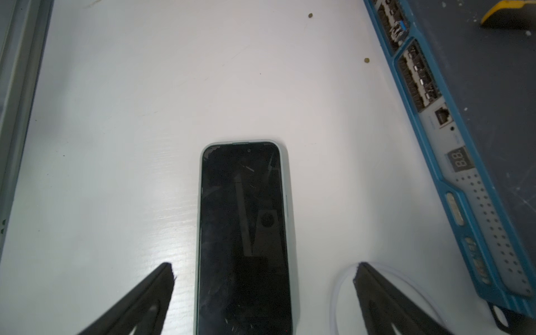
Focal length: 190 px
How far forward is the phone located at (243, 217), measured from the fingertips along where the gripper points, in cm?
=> Around 5.8 cm to go.
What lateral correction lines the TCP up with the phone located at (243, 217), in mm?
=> Roughly 17 mm to the left.
